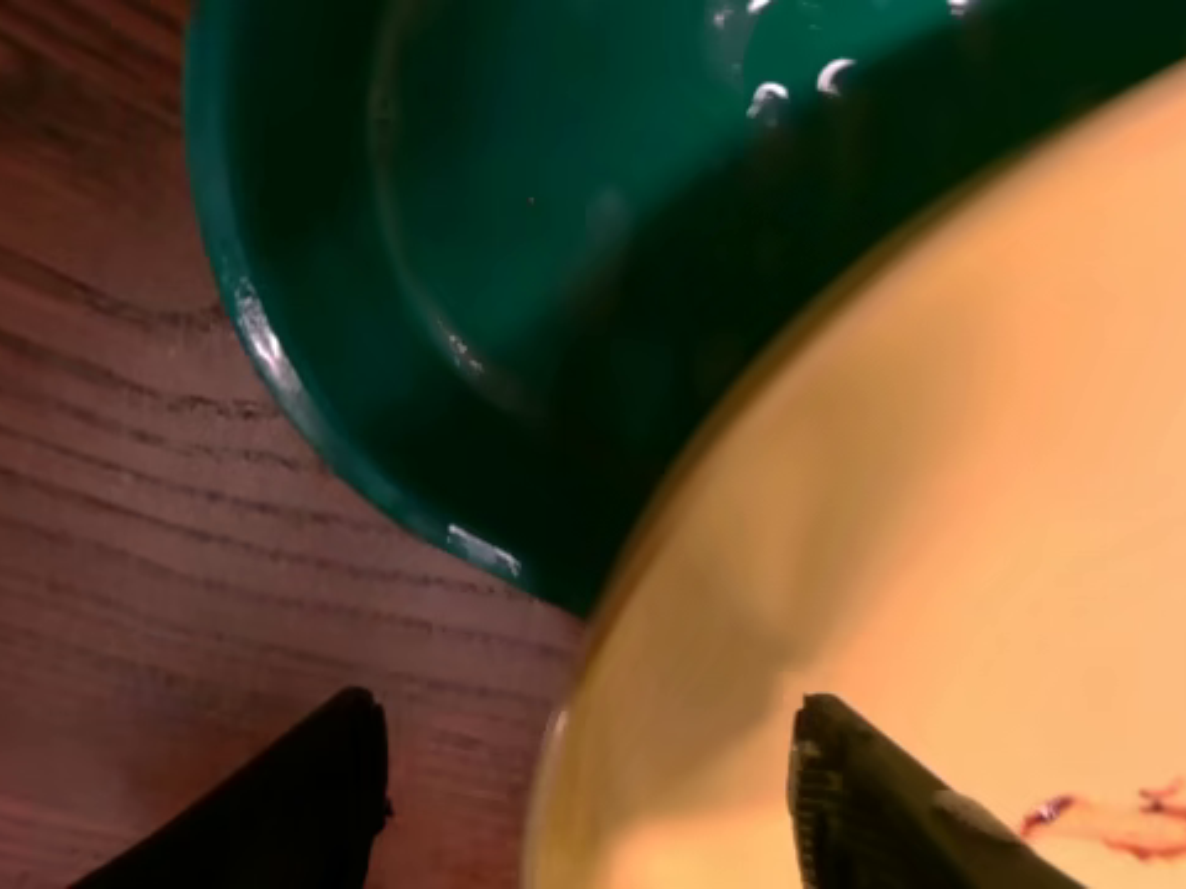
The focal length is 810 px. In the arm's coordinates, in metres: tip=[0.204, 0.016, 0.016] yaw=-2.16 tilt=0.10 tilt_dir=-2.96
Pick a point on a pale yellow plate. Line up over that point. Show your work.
Pale yellow plate: at (1011, 529)
Where the gripper would land: (577, 697)
Gap right in the image ~ 0.054 m
Gap up in the image ~ 0.019 m
Image right, in the arm's axes = (cos(yaw), sin(yaw)) = (cos(-2.16), sin(-2.16)) = (-0.556, -0.831)
Image up, in the arm's axes = (-sin(yaw), cos(yaw)) = (0.831, -0.556)
Move = gap right * image right + gap up * image up = 0.054 * (-0.556, -0.831) + 0.019 * (0.831, -0.556) = (-0.014, -0.055) m
Target = tip + move = (0.204, 0.016) + (-0.014, -0.055) = (0.190, -0.039) m
Length of the move = sqrt((-0.014)**2 + (-0.055)**2) = 0.057 m
Lined up before moving (within 0.02 m)? 0.057 >= 0.02, so no
